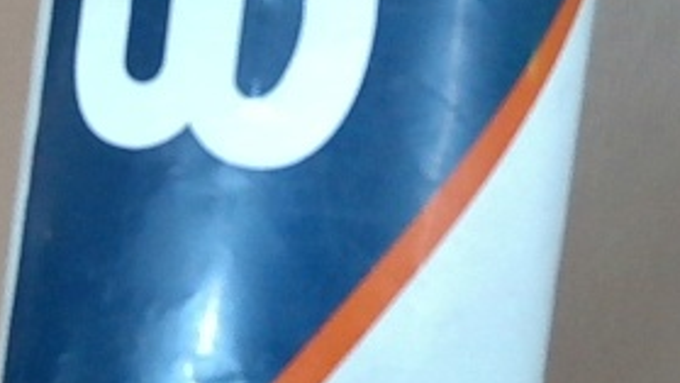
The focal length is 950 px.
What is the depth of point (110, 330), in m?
0.097
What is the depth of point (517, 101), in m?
0.101
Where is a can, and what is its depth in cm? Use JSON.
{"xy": [305, 240], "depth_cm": 9.4}
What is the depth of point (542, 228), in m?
0.106
